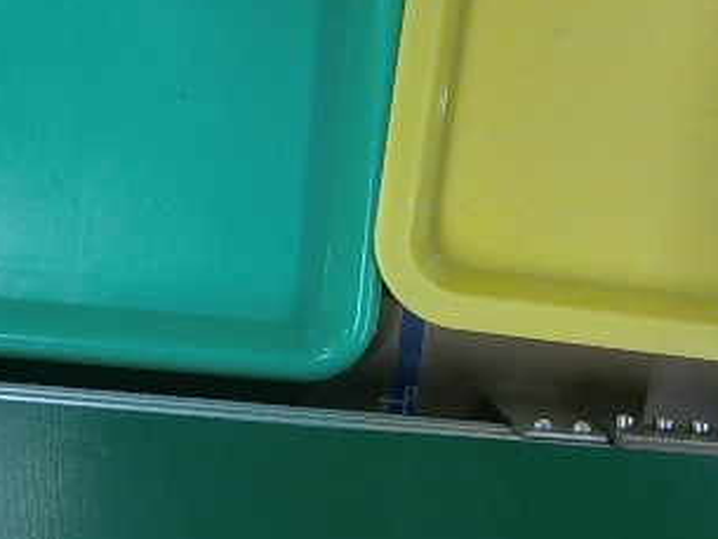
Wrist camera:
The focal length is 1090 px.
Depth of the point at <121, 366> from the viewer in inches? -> About 17 inches
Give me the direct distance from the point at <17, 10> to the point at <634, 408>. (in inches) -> About 12 inches
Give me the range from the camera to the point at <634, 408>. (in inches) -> About 19 inches
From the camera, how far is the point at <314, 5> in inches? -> About 18 inches
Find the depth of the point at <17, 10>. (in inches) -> About 18 inches
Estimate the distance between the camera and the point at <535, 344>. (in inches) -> About 19 inches
